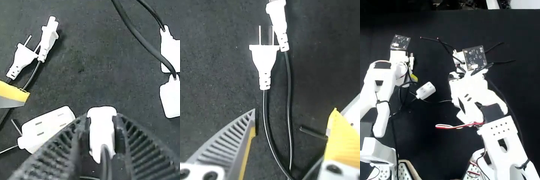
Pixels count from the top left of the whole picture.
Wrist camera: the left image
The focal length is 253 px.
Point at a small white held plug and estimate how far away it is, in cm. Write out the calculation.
Position in the image: (101, 138)
Edges: (88, 135), (114, 134)
Apparent size = √((114 - 88)² + (135 - 134)²) = 26 px
Physical size ≈ 1.2 cm
Distance from the camera = focal length × physical size / apparent size = 253 × 1.2 / 26 = 11.7 cm
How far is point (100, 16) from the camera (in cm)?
30.6
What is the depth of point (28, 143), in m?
0.223
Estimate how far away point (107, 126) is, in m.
0.122
